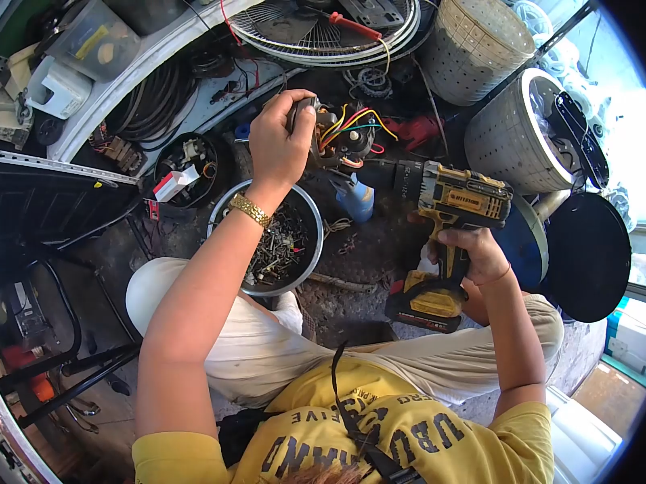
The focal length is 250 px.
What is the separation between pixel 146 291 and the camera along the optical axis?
25.2 cm

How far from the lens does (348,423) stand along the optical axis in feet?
0.752

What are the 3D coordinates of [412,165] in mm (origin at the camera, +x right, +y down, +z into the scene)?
(105, -87, 266)

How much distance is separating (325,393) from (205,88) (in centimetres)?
84.6

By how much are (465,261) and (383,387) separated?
0.203 m

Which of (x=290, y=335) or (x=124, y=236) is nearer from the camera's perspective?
(x=290, y=335)

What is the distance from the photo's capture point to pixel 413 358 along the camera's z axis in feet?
1.360

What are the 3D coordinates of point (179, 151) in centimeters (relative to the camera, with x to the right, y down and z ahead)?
(-41.7, -27.3, 61.1)

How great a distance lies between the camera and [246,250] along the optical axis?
257mm

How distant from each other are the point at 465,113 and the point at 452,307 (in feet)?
2.160

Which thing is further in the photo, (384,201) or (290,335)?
(384,201)

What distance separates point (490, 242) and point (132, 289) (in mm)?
455

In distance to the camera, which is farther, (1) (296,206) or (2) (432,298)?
(1) (296,206)

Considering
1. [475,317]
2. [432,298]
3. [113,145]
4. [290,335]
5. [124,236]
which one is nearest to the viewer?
[432,298]

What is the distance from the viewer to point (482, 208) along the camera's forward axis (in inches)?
9.33

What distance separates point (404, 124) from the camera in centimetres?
62.4

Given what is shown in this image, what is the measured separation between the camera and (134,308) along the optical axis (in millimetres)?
246

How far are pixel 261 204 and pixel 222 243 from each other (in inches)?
2.41

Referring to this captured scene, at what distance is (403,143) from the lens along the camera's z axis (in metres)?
0.631

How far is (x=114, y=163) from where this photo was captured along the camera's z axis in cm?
55.0

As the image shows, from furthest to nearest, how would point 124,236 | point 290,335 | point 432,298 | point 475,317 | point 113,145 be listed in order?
point 124,236 > point 113,145 > point 475,317 > point 290,335 > point 432,298

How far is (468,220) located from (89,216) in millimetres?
1090

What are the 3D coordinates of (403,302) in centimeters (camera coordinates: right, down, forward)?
(11.2, 8.2, 32.4)
